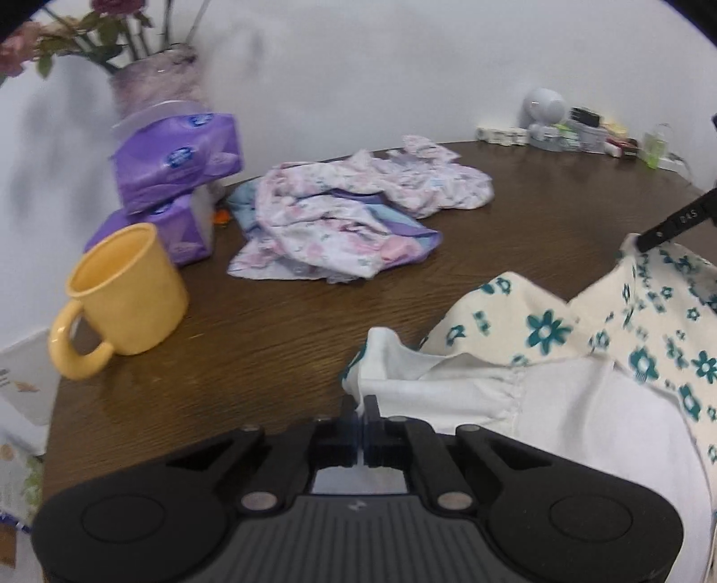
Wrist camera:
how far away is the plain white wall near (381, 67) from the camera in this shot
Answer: 0.430 meters.
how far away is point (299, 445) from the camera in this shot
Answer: 0.086 meters.
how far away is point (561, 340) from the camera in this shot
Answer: 0.197 meters.
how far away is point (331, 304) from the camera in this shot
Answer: 0.263 meters.
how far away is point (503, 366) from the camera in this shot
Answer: 0.184 meters.
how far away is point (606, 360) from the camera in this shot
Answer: 0.189 meters.
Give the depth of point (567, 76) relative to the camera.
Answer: 0.483 meters.
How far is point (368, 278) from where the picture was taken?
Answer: 0.256 meters.
